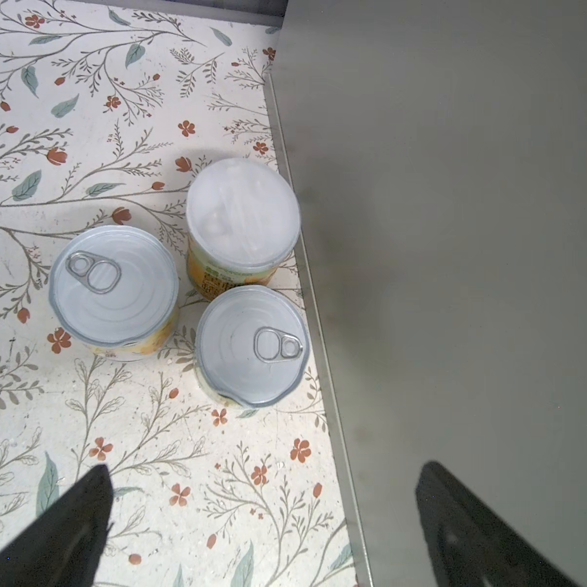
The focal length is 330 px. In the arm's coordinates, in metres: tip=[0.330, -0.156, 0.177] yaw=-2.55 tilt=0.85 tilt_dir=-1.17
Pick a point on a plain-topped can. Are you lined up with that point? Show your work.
Plain-topped can: at (253, 339)
Where the gripper would land if lowered vertically: (214, 450)
Offset right in the image ≈ 0.017 m
Offset up in the image ≈ 0.065 m
Image right, in the arm's axes = (cos(yaw), sin(yaw)) = (cos(-2.55), sin(-2.55)) = (-0.830, -0.558)
Image up, in the arm's axes = (-sin(yaw), cos(yaw)) = (0.558, -0.830)
Move = offset right × image right + offset up × image up = 0.017 × (-0.830, -0.558) + 0.065 × (0.558, -0.830) = (0.022, -0.063) m
Target = tip + move = (0.330, -0.156) + (0.022, -0.063) = (0.352, -0.219) m
Length of the move = √(0.022² + (-0.063)²) = 0.067 m
Lined up (within 0.02 m)? 0.067 ≥ 0.02, so no
